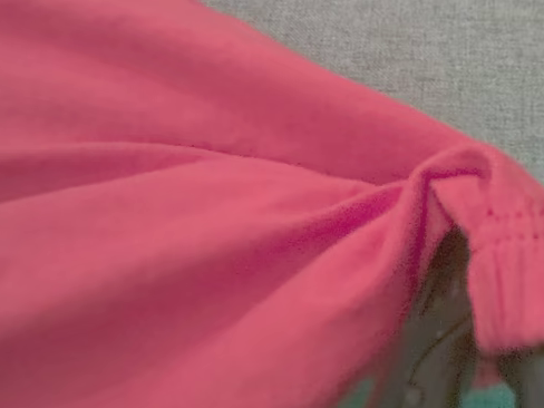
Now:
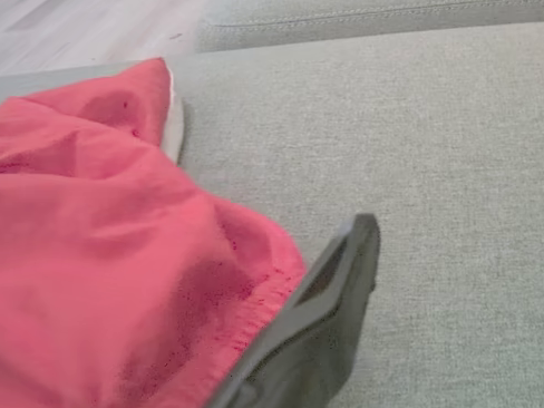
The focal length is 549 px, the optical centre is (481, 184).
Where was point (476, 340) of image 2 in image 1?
hidden
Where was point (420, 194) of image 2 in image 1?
[445, 59]
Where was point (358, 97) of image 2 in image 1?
out of view
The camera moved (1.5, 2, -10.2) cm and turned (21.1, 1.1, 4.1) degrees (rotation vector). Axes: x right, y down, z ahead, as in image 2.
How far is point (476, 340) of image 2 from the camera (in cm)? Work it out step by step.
In image 1: hidden, so can't triangulate
Estimated depth ≈ 20.8 cm
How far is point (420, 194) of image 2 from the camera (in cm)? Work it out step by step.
In image 1: (445, 59)
Lens distortion: small
With the camera's turn undone = (445, 59) rotated by (-21.1, -1.1, -4.1) degrees = (433, 267)
Shift in y = 267 - 194 = 73 px
Pixels from centre = 267 - 184 = 83 px
Depth = (focal length · move down - pixels from centre · move ahead) / shift = (549 · 2 - 83 · (-10.2)) / 73 = (1098 - (-846.6)) / 73 = 1944.6 / 73 = 26.6 cm
